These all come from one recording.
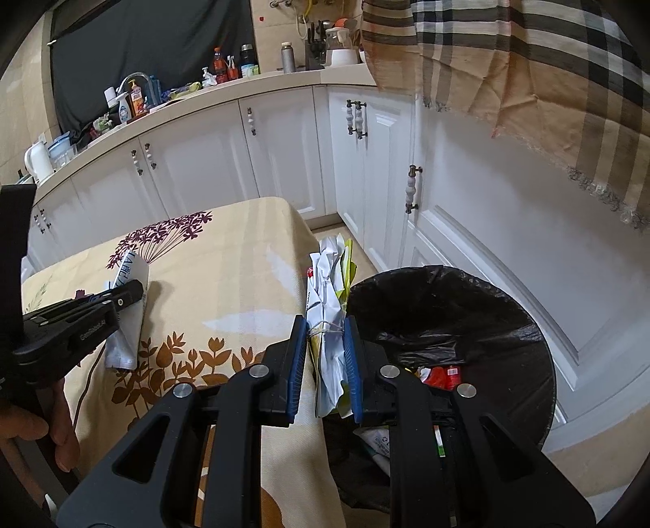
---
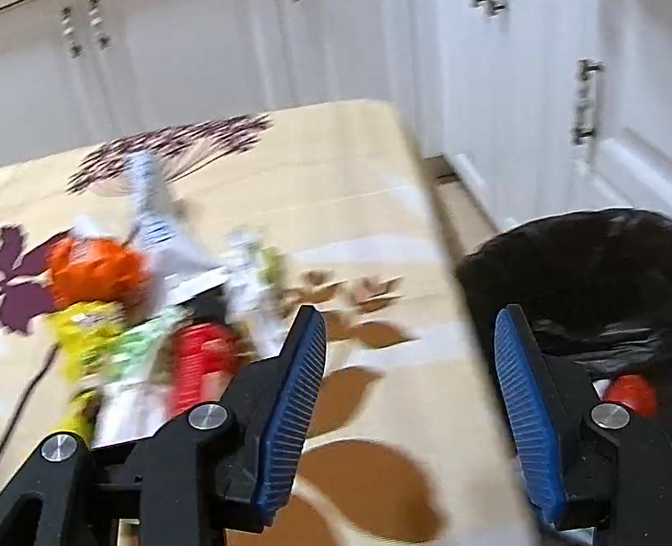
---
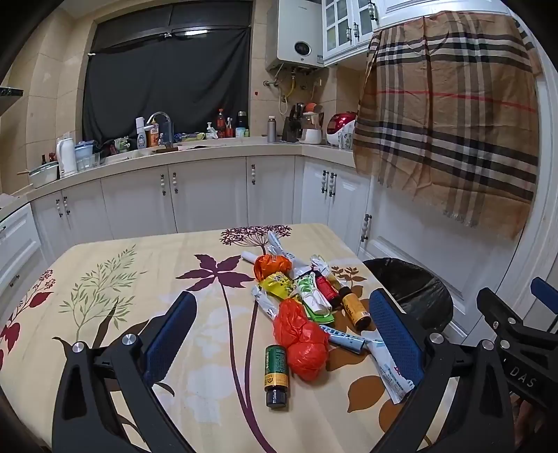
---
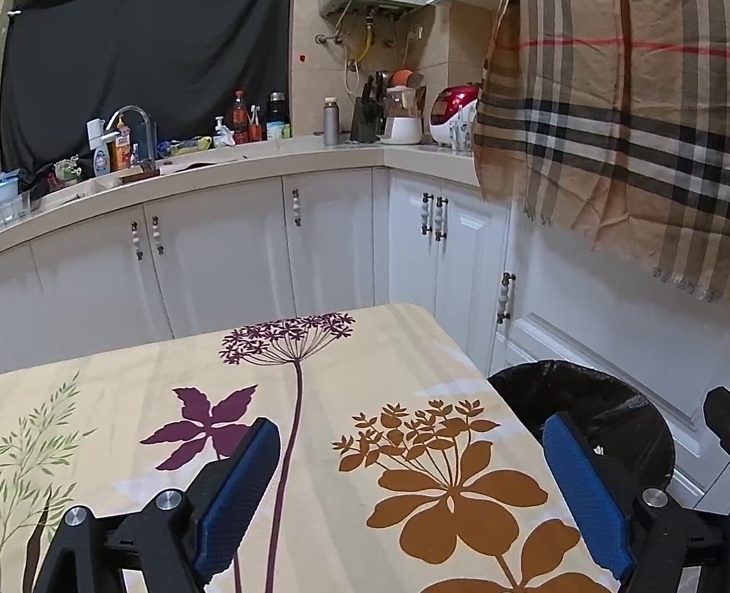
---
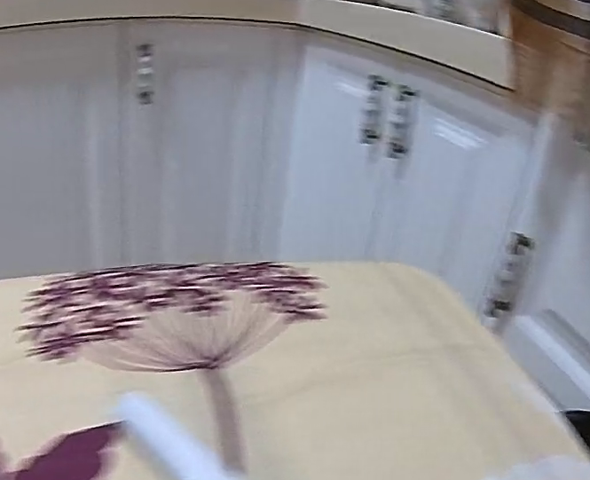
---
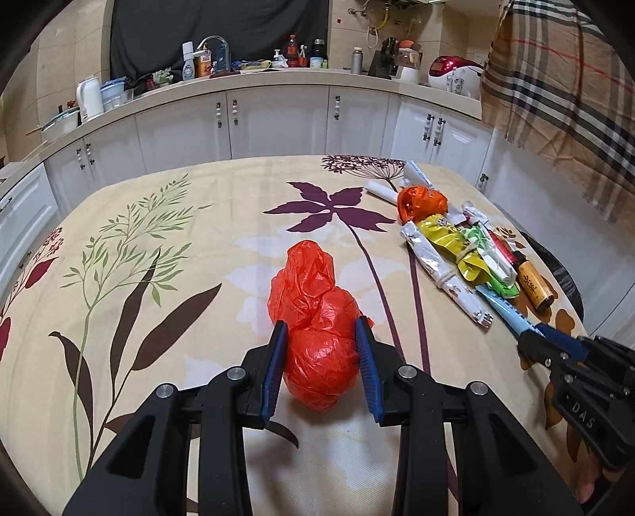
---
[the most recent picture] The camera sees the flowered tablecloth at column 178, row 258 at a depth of 194 mm.
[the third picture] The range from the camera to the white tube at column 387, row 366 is 180 mm.
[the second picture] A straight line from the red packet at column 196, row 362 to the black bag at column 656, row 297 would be 353 mm long.
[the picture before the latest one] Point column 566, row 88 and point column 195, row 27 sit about 669 mm from each other.
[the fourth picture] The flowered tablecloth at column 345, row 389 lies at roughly 355 mm from the camera.
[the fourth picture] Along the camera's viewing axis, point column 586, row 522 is 68 mm out.
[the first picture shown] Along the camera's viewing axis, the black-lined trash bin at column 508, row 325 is 235 mm out.
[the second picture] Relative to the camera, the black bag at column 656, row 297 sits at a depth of 358 mm.
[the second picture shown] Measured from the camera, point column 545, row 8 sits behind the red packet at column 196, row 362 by 409 mm.
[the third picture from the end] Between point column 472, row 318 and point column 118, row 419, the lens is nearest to point column 118, row 419.
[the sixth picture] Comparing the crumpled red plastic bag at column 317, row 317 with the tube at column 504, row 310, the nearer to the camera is the crumpled red plastic bag.
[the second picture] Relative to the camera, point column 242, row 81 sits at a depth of 1087 mm.
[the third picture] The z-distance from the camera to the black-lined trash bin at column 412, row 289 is 493 mm.
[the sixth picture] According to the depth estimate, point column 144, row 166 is 846 mm from the camera.
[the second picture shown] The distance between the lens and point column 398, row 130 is 343 mm.
